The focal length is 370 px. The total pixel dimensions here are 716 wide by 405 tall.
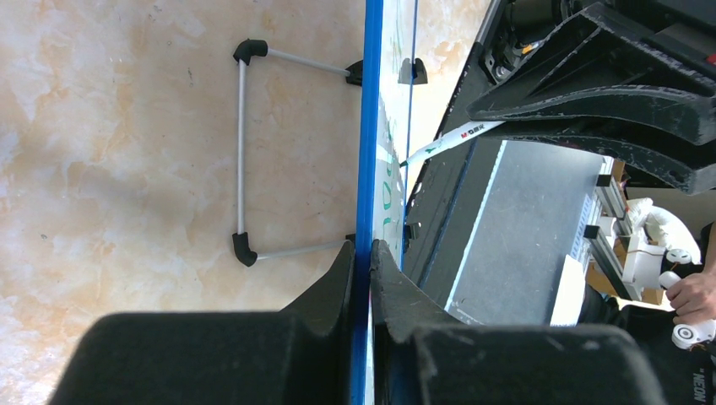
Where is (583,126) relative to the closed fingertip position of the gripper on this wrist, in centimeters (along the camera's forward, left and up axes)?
(4.6, -11.8, 6.1)

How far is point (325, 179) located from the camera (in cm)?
30.5

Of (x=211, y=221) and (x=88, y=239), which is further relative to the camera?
(x=211, y=221)

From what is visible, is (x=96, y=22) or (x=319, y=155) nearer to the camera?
(x=96, y=22)

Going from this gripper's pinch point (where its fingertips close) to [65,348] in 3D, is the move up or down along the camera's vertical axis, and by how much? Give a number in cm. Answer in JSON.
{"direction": "down", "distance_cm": 6.0}

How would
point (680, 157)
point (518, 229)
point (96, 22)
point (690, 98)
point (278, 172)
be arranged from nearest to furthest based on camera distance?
point (690, 98), point (680, 157), point (96, 22), point (278, 172), point (518, 229)

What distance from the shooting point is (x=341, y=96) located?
0.311 meters

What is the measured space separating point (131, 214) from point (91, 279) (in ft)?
0.134

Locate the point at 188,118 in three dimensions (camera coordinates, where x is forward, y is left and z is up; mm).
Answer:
(231, 112, 53)

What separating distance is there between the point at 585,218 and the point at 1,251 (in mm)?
853

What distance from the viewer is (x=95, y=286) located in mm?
204

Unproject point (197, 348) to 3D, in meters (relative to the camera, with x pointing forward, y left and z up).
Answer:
(0.032, 0.015, -0.013)

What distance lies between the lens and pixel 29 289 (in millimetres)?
185

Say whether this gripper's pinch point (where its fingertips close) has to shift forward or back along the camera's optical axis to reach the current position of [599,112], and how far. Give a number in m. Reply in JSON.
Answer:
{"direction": "forward", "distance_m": 0.027}

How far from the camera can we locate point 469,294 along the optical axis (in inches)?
18.36

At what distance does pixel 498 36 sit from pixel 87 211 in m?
0.469

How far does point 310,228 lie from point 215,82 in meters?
0.128

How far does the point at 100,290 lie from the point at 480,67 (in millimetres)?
443

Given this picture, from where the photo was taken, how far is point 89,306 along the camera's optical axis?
202mm

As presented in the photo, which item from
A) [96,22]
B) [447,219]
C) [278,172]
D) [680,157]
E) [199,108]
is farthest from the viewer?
[447,219]

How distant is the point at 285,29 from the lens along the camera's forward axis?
27.2cm

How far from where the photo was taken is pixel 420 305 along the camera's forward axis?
0.083m

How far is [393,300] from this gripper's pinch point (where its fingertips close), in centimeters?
6.3

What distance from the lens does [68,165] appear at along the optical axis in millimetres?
192

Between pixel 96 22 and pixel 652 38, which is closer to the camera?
pixel 652 38

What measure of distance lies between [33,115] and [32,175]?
1.21 inches

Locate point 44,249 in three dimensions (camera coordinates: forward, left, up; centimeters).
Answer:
(18.8, 16.7, -2.4)
